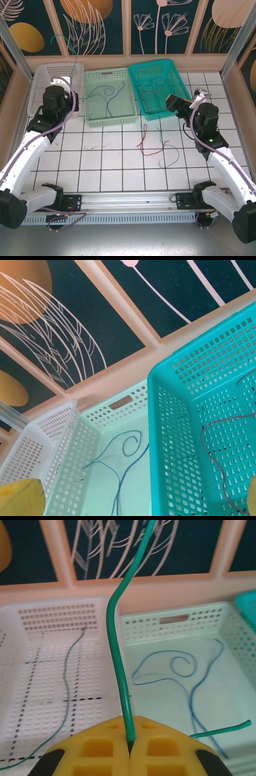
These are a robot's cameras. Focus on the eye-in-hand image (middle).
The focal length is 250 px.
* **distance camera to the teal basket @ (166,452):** 0.360 metres
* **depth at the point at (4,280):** 0.546 metres
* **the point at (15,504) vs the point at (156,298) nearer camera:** the point at (15,504)
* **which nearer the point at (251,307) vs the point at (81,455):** the point at (251,307)
